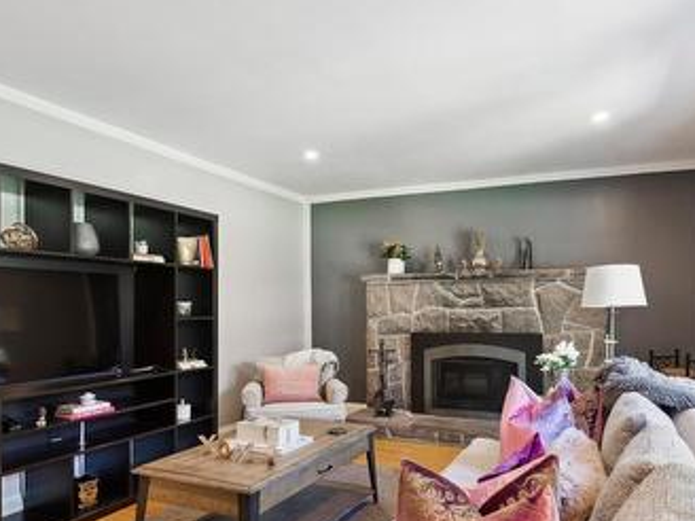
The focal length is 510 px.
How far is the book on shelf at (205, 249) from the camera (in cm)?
388.3
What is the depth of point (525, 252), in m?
4.893
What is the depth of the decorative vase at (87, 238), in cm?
299.2
